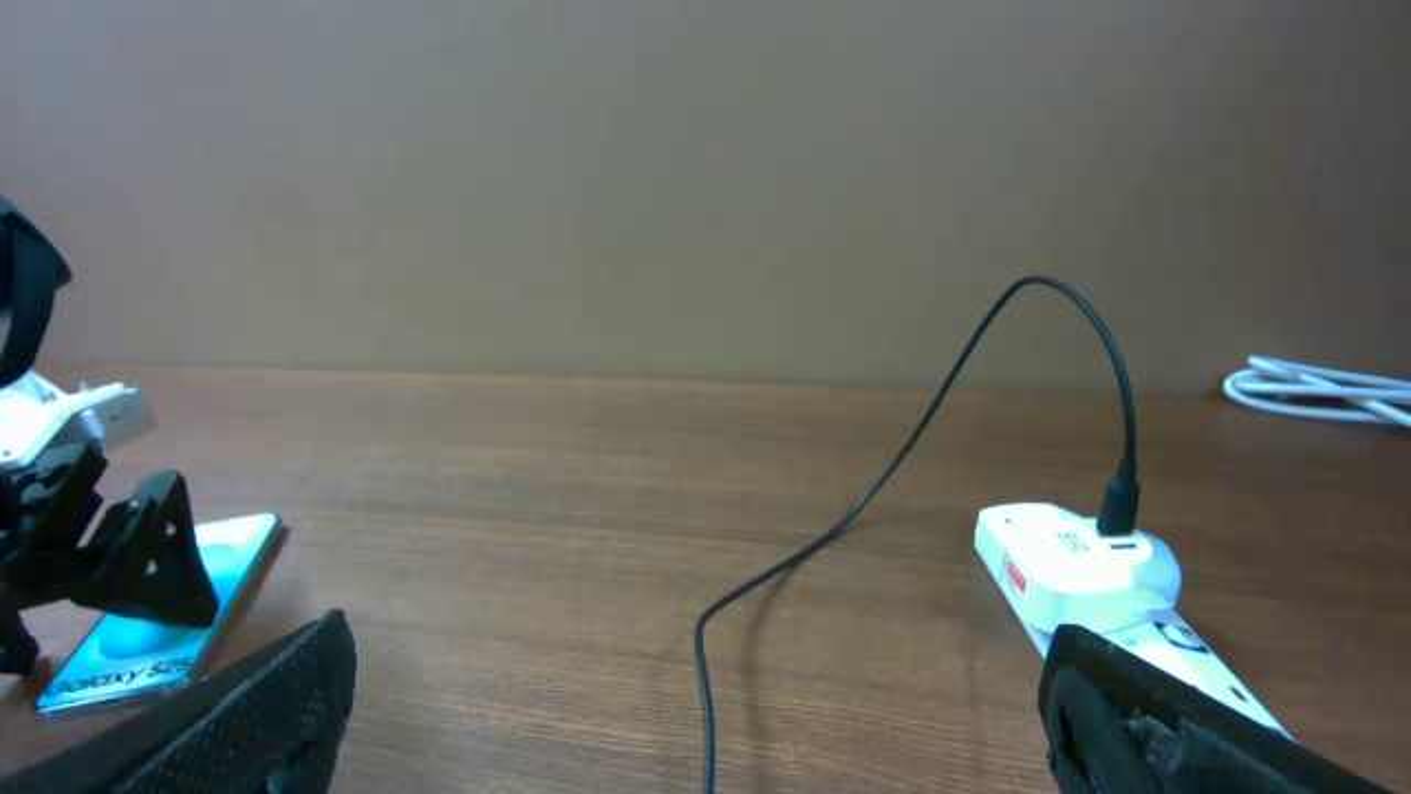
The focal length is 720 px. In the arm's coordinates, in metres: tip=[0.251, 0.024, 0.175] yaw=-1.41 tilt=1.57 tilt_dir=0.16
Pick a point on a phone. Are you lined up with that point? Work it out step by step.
Phone: at (139, 658)
Where the gripper would land if lowered vertically: below the image
Error right in the image ≈ -0.283 m
Error up in the image ≈ 0.189 m
Image right, in the arm's axes = (cos(yaw), sin(yaw)) = (cos(-1.41), sin(-1.41)) = (0.160, -0.987)
Image up, in the arm's axes = (-sin(yaw), cos(yaw)) = (0.987, 0.160)
Move = error right × image right + error up × image up = -0.283 × (0.160, -0.987) + 0.189 × (0.987, 0.160) = (0.141, 0.310) m
Target = tip + move = (0.251, 0.024) + (0.141, 0.310) = (0.392, 0.334) m
Distance to move = √(0.141² + 0.310²) = 0.341 m
Lined up (within 0.02 m)? 0.341 ≥ 0.02, so no
